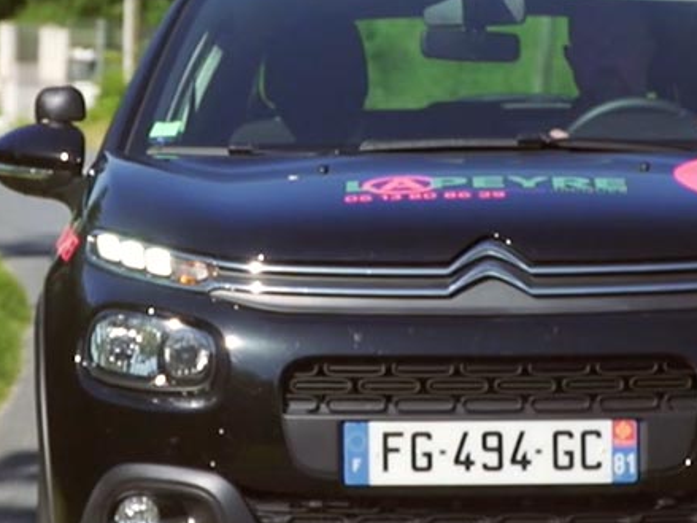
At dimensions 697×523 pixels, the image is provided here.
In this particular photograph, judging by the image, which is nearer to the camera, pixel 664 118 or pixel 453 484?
pixel 453 484

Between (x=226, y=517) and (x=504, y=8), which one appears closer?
(x=226, y=517)

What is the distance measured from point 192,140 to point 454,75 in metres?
0.93

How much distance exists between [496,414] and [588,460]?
0.60 ft

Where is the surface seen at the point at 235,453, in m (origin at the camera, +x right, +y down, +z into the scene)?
(-0.20, 0.35, 6.02)

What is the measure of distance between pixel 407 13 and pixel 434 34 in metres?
0.14

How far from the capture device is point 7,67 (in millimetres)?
70149

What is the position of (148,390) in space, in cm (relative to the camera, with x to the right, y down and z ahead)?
(-37, 24, 611)

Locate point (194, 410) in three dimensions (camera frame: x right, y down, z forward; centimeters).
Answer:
(-28, 27, 604)

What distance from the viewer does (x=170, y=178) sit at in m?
6.65

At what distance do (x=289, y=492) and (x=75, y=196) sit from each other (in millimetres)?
1589

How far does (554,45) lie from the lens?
7689 mm

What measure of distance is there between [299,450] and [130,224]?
66cm

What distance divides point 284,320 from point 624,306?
0.61 metres

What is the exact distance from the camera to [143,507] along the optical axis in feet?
20.2

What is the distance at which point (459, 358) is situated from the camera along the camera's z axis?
5925 mm

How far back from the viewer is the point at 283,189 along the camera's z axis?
641cm

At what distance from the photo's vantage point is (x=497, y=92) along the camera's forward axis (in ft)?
24.7

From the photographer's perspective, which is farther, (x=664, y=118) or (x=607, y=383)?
(x=664, y=118)

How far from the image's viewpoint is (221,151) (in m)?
6.98

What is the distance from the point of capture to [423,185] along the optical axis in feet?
20.9
